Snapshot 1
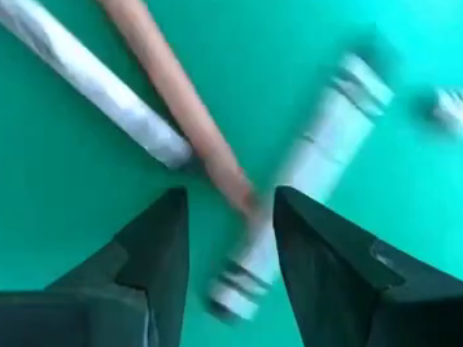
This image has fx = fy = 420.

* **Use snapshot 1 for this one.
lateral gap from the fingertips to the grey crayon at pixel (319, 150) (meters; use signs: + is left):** -0.025
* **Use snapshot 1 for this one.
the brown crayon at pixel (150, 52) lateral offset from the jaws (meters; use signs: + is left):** 0.020
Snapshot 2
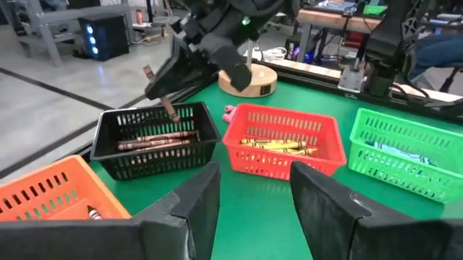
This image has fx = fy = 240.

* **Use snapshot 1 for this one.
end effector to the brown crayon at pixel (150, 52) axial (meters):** 0.005
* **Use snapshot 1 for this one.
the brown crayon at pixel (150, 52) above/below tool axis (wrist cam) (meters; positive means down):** -0.039
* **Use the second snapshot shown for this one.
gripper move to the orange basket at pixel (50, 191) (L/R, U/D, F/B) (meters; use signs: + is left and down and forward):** 0.204, 0.088, 0.112
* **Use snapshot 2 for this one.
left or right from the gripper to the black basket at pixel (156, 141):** left
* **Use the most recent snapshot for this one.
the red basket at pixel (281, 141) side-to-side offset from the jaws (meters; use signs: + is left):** -0.066
